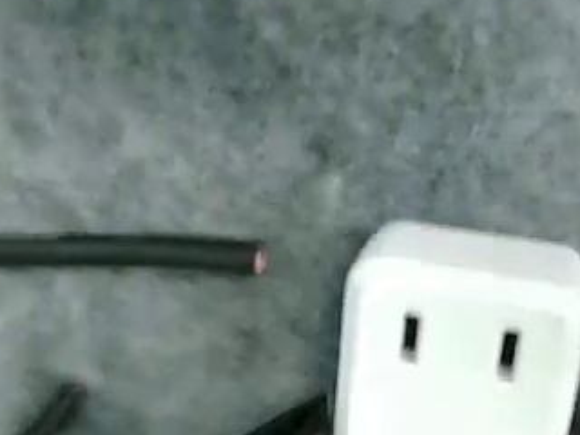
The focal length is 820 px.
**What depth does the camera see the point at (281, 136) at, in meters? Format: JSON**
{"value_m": 0.106}

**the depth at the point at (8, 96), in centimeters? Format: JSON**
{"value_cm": 11.3}

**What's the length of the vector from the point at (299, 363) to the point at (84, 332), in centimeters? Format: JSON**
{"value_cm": 3.2}

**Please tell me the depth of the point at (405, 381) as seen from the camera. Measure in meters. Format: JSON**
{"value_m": 0.097}

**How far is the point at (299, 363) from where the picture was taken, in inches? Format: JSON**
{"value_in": 4.5}

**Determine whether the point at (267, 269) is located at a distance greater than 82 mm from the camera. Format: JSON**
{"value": true}

